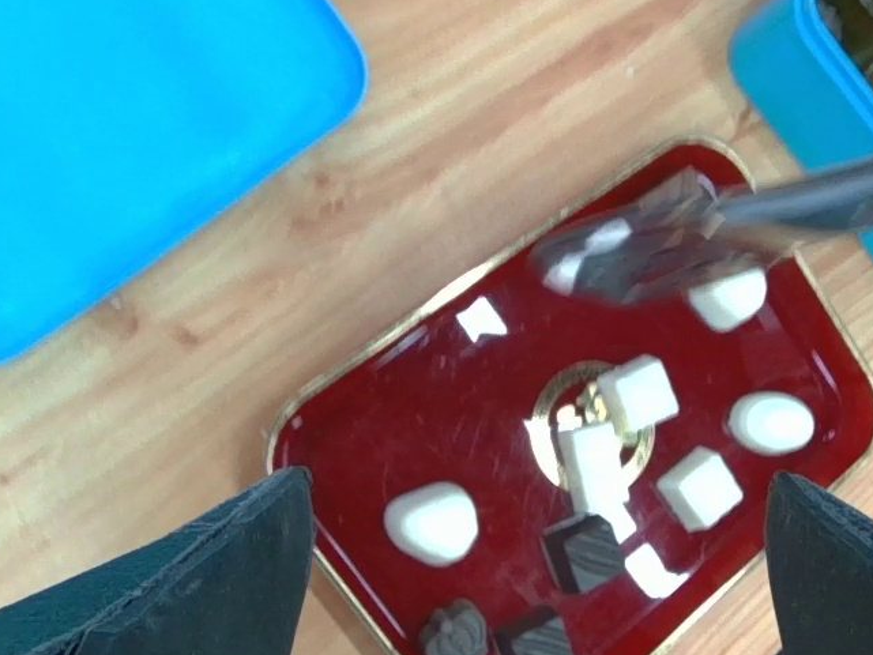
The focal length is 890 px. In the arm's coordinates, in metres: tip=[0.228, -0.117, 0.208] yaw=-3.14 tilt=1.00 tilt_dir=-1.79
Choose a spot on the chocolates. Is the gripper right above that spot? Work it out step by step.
Chocolates: pixel (699, 489)
Going straight down, the gripper lands at: (370, 474)
Gap right in the picture: about 0.135 m
Gap up in the picture: about -0.005 m
Picture right, in the arm's axes = (cos(yaw), sin(yaw)) = (cos(-3.14), sin(-3.14)) = (-1.000, -0.002)
Picture up, in the arm's axes = (-sin(yaw), cos(yaw)) = (0.002, -1.000)
Move = gap right * picture right + gap up * picture up = 0.135 * (-1.000, -0.002) + (-0.005) * (0.002, -1.000) = (-0.135, 0.005) m
Target = tip + move = (0.228, -0.117) + (-0.135, 0.005) = (0.093, -0.112) m
Length of the move = sqrt((-0.135)^2 + 0.005^2) = 0.135 m
Lined up (within 0.02 m)? 0.135 >= 0.02, so no
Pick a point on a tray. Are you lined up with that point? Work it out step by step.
Tray: pixel (376, 428)
Going straight down, the gripper lands at: (370, 474)
Gap right in the picture: about 0.002 m
Gap up in the picture: about 0.018 m
Picture right, in the arm's axes = (cos(yaw), sin(yaw)) = (cos(-3.14), sin(-3.14)) = (-1.000, -0.002)
Picture up, in the arm's axes = (-sin(yaw), cos(yaw)) = (0.002, -1.000)
Move = gap right * picture right + gap up * picture up = 0.002 * (-1.000, -0.002) + 0.018 * (0.002, -1.000) = (-0.002, -0.018) m
Target = tip + move = (0.228, -0.117) + (-0.002, -0.018) = (0.226, -0.135) m
Length of the move = sqrt((-0.002)^2 + (-0.018)^2) = 0.018 m
Lined up (within 0.02 m)? 0.018 < 0.02, so yes
